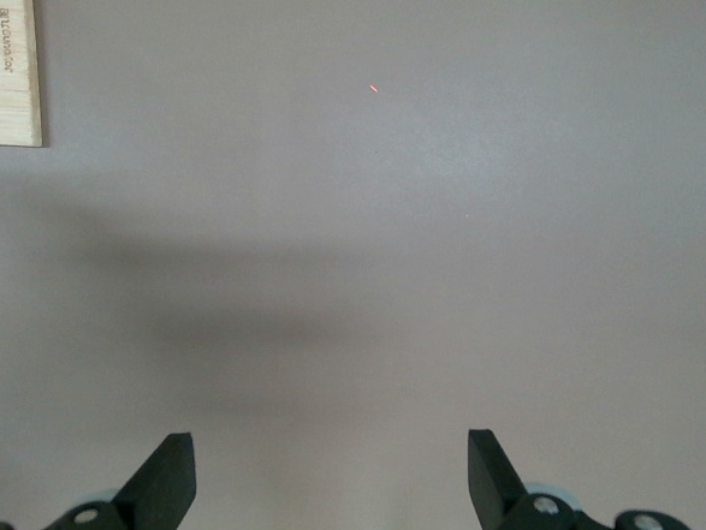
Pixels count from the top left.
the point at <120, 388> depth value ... 64 centimetres
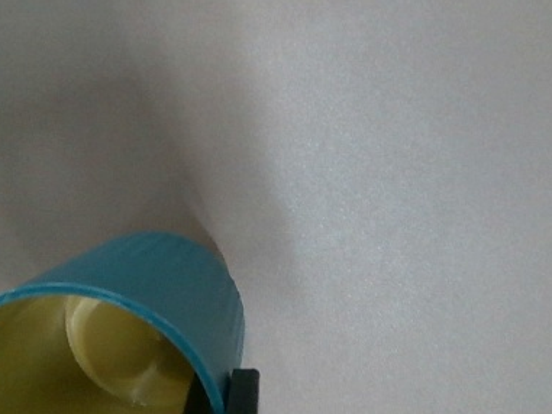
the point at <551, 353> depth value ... 26 centimetres
